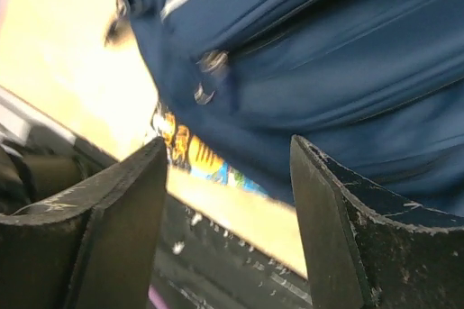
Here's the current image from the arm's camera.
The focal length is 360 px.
Prompt: How far ahead of the fingertips is the bag located at (265,49), measured along the gripper's pointing direction?
Response: Approximately 5.6 centimeters

Prompt: Which direction, left or right, aligns the end effector with the bag located at (265,49)?
Response: Right

